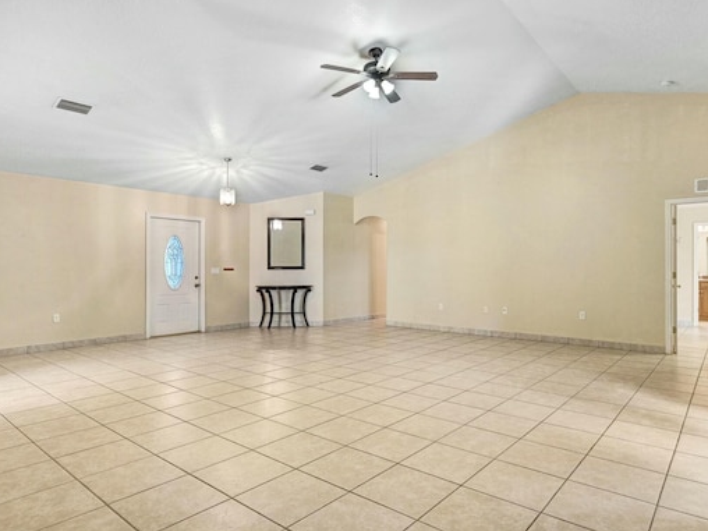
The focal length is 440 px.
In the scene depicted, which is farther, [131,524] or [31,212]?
[31,212]

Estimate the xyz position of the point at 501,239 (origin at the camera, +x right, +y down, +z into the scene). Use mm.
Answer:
(2518, -448, 7428)

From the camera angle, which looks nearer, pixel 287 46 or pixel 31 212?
pixel 287 46

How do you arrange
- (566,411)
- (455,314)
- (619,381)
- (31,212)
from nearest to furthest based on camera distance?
(566,411) < (619,381) < (31,212) < (455,314)

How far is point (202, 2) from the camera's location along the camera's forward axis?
3.87 metres

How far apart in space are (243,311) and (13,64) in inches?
229

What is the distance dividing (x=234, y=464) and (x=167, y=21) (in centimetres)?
365

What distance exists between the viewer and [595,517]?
79.3 inches

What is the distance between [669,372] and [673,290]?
151 centimetres

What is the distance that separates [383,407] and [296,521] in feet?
5.82

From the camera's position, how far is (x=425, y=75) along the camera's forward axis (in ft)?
14.3

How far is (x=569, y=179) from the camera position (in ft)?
21.8

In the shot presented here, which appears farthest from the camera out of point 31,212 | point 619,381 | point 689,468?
point 31,212

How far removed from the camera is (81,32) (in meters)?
3.96

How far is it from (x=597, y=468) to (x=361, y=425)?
1622 millimetres

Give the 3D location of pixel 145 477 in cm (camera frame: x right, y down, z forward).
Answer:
(-119, 122, 262)

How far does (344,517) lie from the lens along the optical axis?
2113 millimetres

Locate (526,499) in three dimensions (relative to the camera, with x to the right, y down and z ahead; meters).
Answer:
(0.89, 1.21, 2.21)

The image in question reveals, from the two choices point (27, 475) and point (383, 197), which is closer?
point (27, 475)

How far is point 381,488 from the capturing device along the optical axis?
2.38 meters

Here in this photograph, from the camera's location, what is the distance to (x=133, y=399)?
424 centimetres

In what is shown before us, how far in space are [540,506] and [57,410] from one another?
3894 millimetres

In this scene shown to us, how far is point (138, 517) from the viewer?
2.19m
